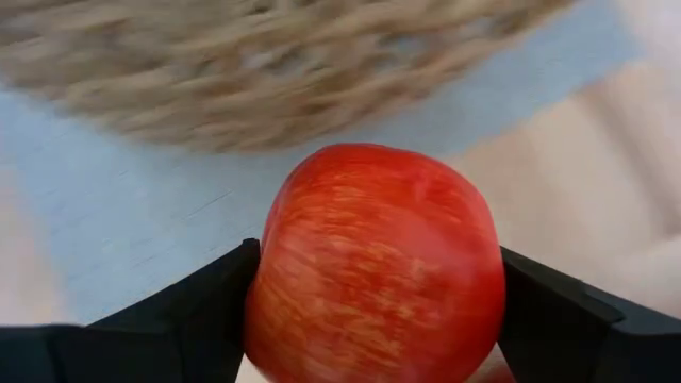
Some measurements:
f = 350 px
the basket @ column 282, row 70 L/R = left
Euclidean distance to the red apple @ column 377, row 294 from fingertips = 3.4 cm
